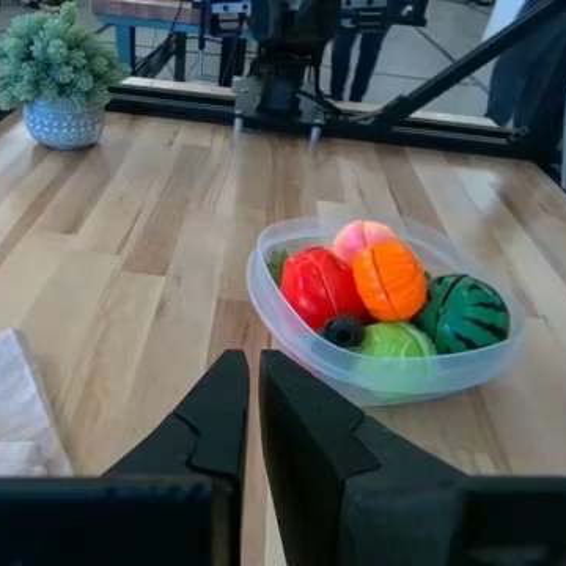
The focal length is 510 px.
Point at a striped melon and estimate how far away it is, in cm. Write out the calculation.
Location: (464, 319)
Endpoints: (413, 320), (505, 305)
Size in the image = √((505 - 413)² + (320 - 305)²) = 93 px
Physical size ≈ 5.6 cm
Distance from the camera = focal length · physical size / size in the image = 510 · 5.6 / 93 = 30.7 cm
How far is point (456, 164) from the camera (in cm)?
68.8
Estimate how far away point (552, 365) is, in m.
0.369
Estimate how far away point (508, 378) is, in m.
0.354
